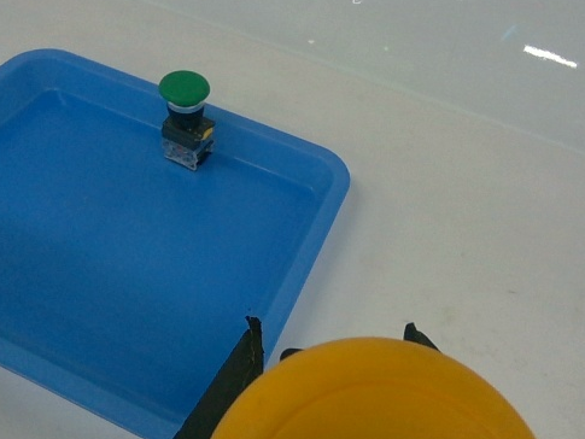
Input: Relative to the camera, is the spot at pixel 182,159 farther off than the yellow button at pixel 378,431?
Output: Yep
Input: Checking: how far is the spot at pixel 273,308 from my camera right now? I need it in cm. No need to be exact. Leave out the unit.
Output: 31
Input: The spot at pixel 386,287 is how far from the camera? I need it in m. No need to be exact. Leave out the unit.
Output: 0.37
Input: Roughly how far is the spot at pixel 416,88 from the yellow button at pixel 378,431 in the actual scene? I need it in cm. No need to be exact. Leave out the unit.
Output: 52
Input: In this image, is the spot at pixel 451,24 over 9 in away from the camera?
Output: Yep
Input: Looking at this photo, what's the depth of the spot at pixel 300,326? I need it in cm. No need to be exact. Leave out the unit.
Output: 34
